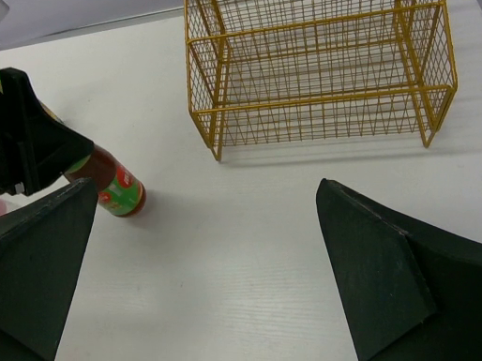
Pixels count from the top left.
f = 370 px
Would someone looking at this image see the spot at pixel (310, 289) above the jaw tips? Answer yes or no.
No.

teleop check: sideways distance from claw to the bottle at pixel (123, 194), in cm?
9.3 centimeters to the left.

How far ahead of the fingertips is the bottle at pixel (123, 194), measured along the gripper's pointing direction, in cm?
14.1 centimeters.

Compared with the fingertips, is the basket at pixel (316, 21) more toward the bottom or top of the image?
Top.

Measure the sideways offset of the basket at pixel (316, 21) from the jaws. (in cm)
11.5 centimeters to the right.

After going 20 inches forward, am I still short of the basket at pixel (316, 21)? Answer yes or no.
No.

